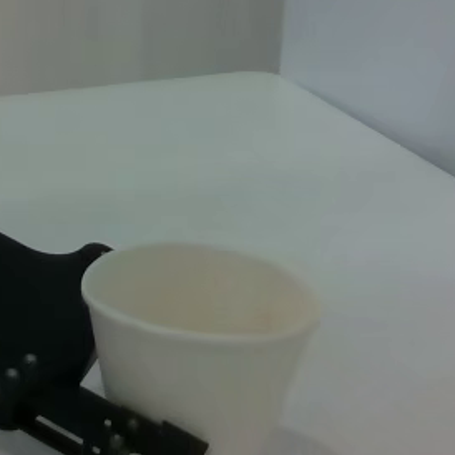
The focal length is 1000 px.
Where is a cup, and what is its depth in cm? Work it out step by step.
Position in the image: (201, 341)
Edge pixels: (106, 394), (302, 351)
Apparent size = √((302 - 106)² + (394 - 351)²) = 201 px
Real size ≈ 6.5 cm
Distance from the camera = focal length · real size / apparent size = 1000 · 6.5 / 201 = 32.3 cm
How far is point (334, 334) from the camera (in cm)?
46.1
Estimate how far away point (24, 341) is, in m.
0.327
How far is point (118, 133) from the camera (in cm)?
67.2
